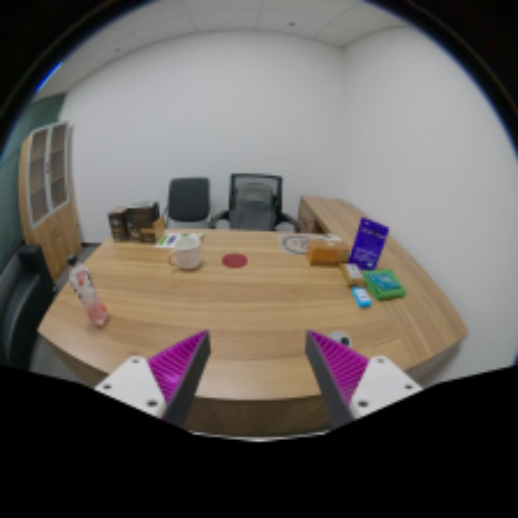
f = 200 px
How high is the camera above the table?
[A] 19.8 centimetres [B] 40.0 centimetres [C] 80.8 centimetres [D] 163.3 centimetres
[B]
